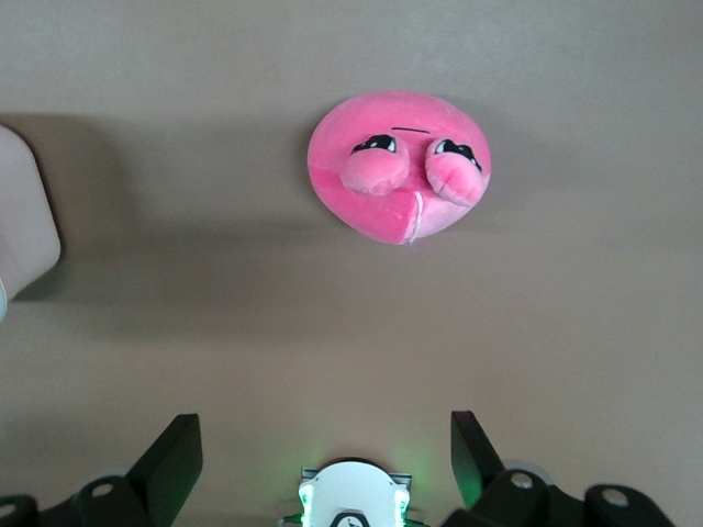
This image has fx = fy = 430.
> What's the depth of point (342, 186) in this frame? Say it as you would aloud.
forty centimetres
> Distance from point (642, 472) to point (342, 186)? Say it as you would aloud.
sixty-nine centimetres
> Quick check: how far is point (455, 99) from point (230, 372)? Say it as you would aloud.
forty-nine centimetres
